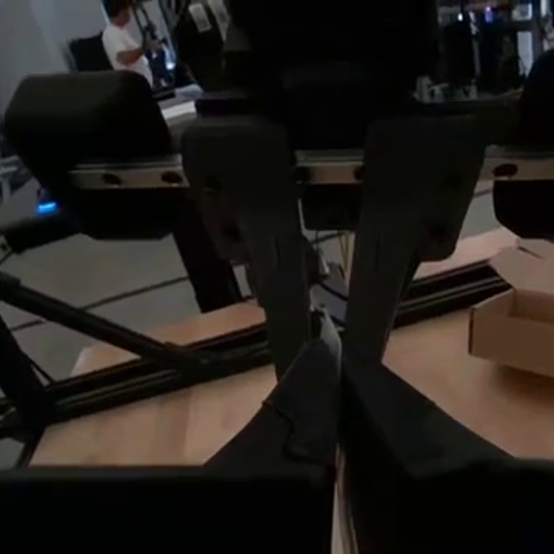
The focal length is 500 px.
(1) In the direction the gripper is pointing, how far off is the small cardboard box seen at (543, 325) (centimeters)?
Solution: The small cardboard box seen at (543, 325) is 31.2 cm ahead.
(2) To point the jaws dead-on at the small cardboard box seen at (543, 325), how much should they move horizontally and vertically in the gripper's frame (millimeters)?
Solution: Aligning the claw with the small cardboard box seen at (543, 325) in the gripper frame takes 227 mm to the right and 141 mm down.
